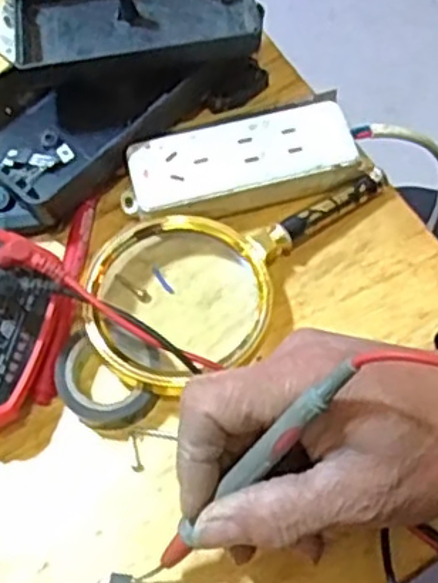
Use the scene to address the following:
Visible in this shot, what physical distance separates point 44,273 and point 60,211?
0.075m

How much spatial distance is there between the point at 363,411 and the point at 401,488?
0.033 meters

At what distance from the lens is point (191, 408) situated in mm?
316

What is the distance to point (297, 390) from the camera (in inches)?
12.15

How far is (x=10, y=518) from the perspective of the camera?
15.00 inches

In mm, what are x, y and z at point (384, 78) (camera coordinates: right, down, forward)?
(240, -307, 1130)

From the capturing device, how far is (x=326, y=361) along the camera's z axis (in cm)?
31.4

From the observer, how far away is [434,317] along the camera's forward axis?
405 millimetres

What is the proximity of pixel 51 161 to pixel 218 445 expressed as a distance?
0.625ft

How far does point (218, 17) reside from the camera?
0.432 metres

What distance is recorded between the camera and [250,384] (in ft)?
1.027

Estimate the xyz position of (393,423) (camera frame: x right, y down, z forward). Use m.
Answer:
(0.065, 0.048, 0.309)

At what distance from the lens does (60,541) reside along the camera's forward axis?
1.234 ft

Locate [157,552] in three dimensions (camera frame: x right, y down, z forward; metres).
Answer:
(-0.026, 0.112, 0.371)

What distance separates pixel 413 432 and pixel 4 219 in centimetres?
23.6

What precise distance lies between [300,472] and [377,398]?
0.041 meters

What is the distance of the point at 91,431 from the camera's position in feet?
1.287

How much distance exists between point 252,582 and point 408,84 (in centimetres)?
90.3
